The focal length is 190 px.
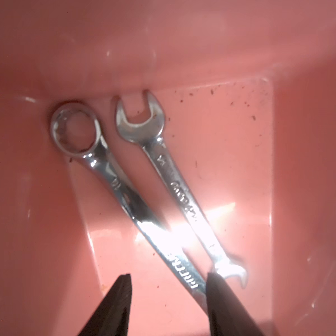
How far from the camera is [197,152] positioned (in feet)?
0.39

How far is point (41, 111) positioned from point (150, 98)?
0.198 ft

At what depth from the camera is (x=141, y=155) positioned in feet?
0.39

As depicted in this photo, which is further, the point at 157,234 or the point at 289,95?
the point at 157,234

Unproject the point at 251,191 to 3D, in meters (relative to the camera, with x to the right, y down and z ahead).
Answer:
(0.056, 0.015, 0.126)

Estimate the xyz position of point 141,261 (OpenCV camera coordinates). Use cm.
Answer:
(-2.0, 6.5, 13.9)

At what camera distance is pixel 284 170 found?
0.381 feet

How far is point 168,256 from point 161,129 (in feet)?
0.28

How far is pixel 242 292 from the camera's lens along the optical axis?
14.9cm

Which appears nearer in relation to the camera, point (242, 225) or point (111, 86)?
point (111, 86)

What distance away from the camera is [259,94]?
0.361 feet

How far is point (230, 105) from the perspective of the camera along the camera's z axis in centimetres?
11.2

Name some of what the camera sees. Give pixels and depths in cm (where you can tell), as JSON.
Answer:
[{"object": "open-end wrench", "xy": [179, 186], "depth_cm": 12.3}, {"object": "ring-end wrench", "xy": [126, 201]}]

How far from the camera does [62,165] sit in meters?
0.12

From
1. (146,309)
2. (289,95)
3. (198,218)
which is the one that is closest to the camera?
(289,95)

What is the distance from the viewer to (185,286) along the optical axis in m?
0.14

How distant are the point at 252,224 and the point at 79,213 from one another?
12.0cm

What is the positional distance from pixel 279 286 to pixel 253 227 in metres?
0.06
